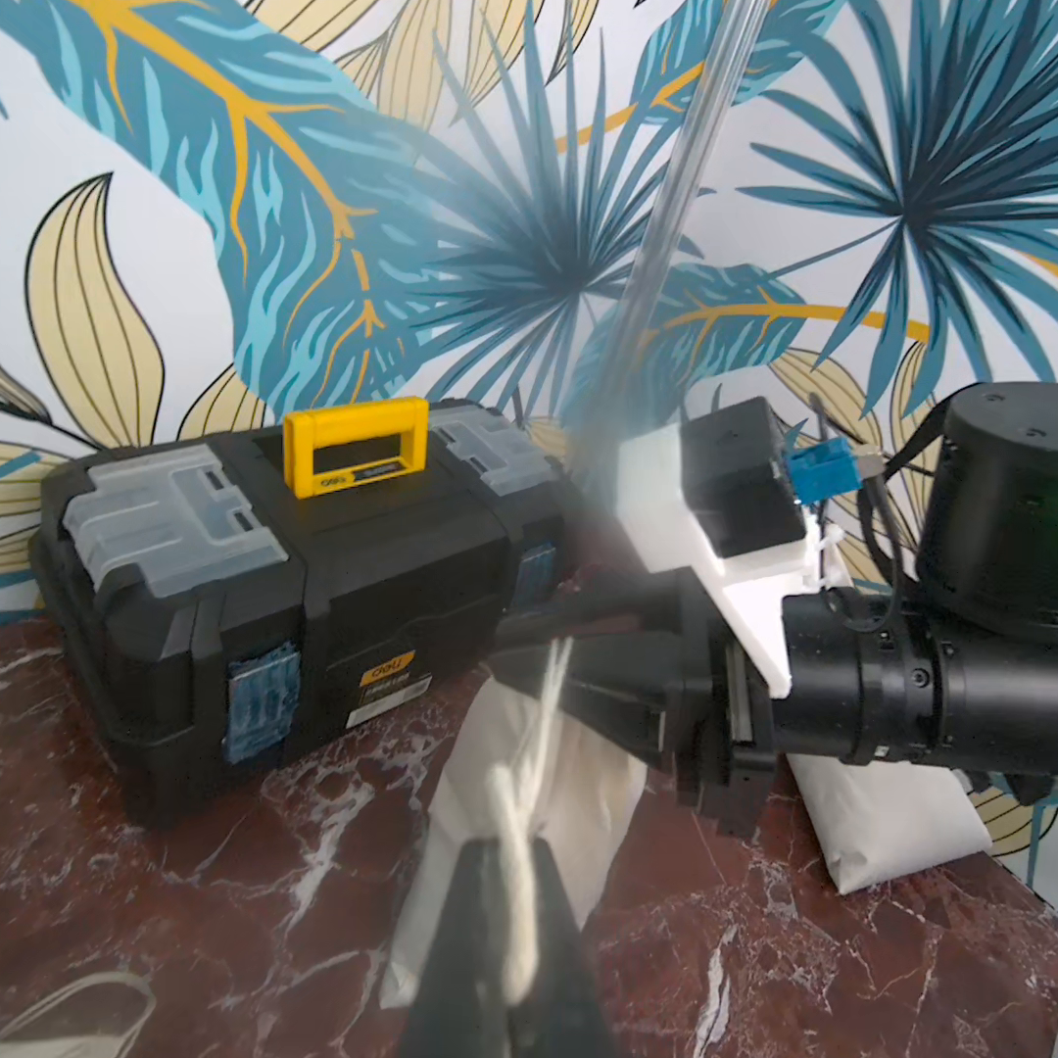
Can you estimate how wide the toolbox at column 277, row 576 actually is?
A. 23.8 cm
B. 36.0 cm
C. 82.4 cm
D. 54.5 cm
A. 23.8 cm
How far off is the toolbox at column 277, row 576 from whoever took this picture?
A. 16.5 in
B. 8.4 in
A. 16.5 in
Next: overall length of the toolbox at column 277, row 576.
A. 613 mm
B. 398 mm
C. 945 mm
B. 398 mm
